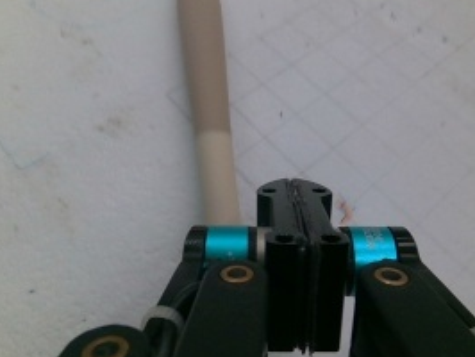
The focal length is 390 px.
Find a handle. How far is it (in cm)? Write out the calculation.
Position in the image: (209, 88)
Edges: (190, 104), (227, 100)
Size in the image = sqrt((227 - 190)^2 + (104 - 100)^2) = 37 px
Physical size ≈ 1.7 cm
Depth = focal length * physical size / size in the image = 390 * 1.7 / 37 = 17.9 cm
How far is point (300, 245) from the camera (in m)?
0.073
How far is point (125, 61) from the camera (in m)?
0.189
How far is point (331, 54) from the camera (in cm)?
19.7
